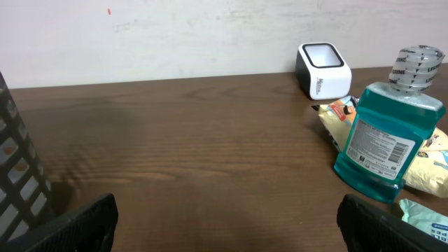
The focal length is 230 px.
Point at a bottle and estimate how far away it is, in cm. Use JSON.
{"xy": [399, 115], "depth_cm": 22.2}
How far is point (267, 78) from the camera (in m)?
0.584
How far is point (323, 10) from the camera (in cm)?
53.4
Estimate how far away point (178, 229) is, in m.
0.252
